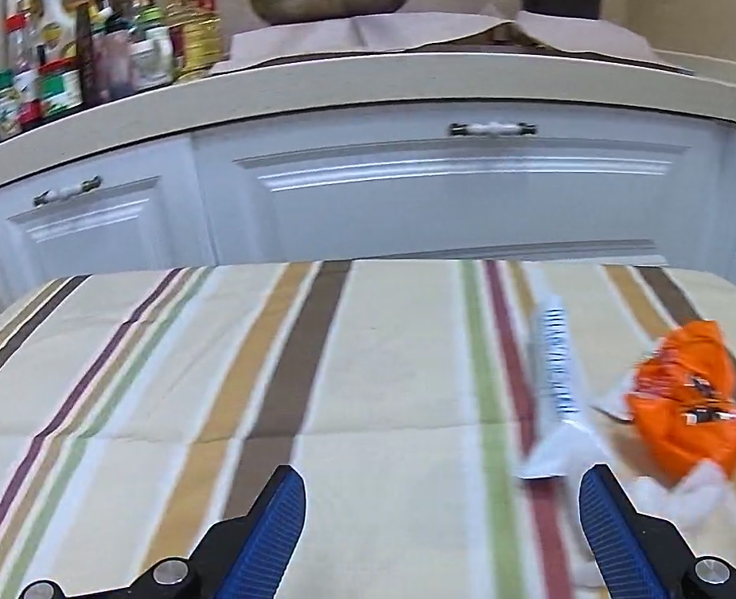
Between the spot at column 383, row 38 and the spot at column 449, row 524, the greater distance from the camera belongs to the spot at column 383, row 38.
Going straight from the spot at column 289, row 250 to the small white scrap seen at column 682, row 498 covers 0.594 m.
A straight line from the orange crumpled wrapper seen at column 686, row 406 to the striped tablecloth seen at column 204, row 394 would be 0.273 m long.
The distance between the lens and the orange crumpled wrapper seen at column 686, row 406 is 0.192 m.
